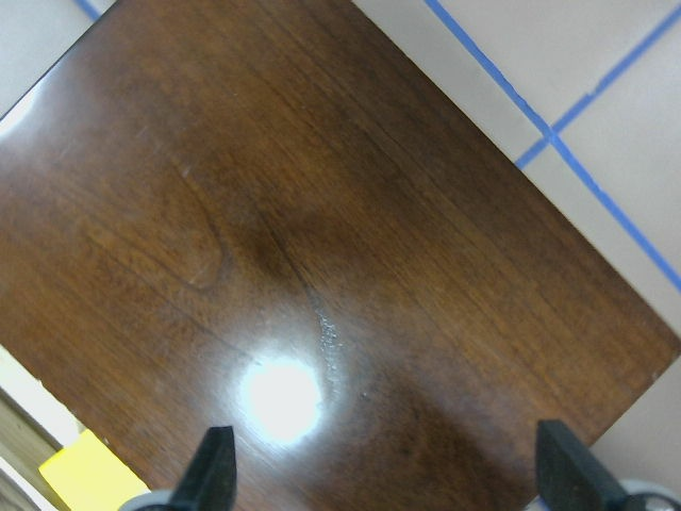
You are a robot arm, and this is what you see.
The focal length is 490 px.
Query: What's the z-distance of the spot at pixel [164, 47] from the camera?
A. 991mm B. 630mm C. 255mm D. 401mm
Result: C
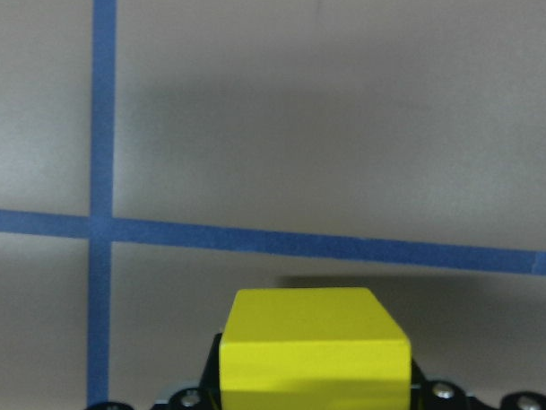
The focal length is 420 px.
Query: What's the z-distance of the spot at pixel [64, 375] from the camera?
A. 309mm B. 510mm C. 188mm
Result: C
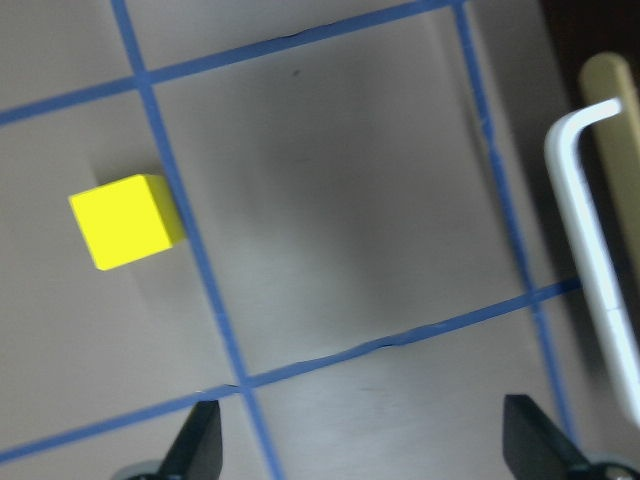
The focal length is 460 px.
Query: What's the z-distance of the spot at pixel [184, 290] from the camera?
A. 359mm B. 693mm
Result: A
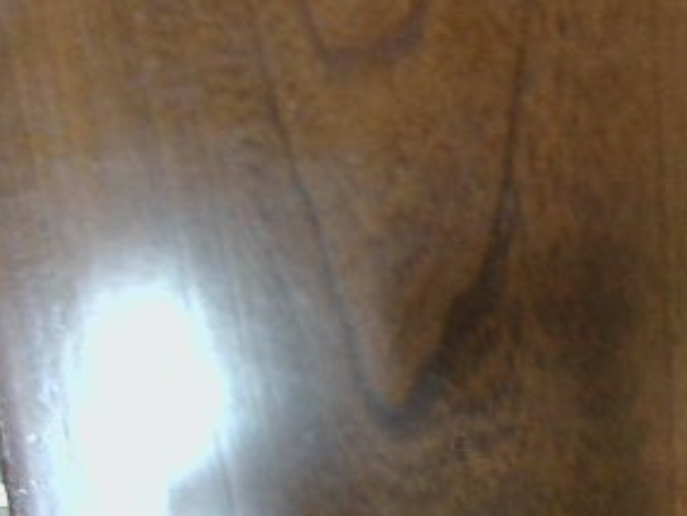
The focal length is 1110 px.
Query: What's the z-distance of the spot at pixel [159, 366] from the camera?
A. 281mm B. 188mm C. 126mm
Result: A
